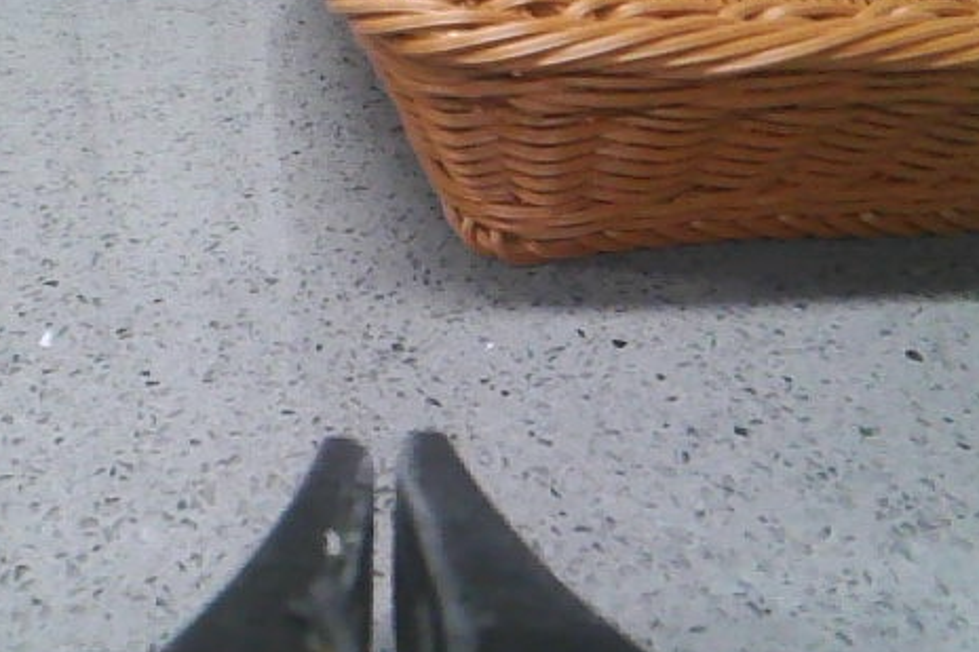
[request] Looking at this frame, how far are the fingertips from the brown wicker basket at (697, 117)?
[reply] 111 mm
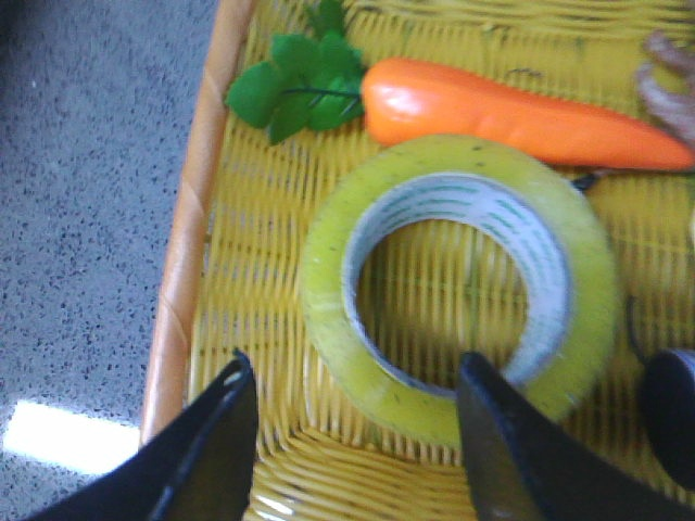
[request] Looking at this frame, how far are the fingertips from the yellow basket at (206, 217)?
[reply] 109 mm
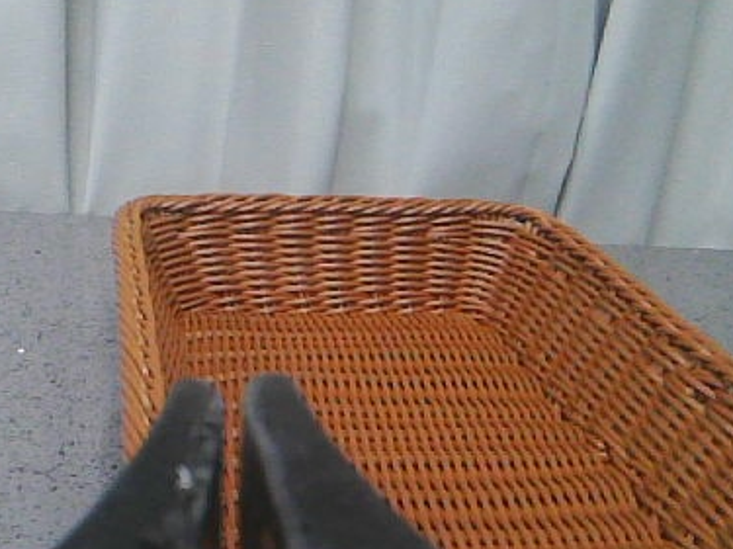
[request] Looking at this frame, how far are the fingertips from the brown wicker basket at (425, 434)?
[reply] 313 mm
